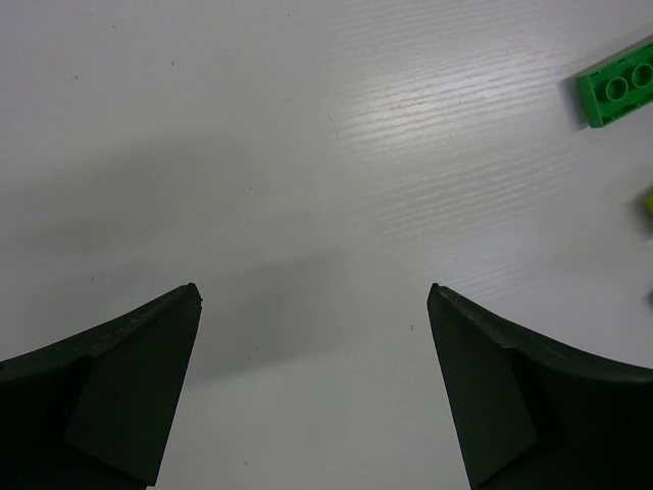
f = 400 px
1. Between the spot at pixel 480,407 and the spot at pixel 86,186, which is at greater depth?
spot at pixel 86,186
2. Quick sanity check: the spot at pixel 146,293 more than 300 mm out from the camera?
no
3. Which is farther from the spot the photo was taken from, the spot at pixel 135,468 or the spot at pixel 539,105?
spot at pixel 539,105
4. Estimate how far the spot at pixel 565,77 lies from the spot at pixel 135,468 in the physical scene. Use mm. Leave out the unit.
274
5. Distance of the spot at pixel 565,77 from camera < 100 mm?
no
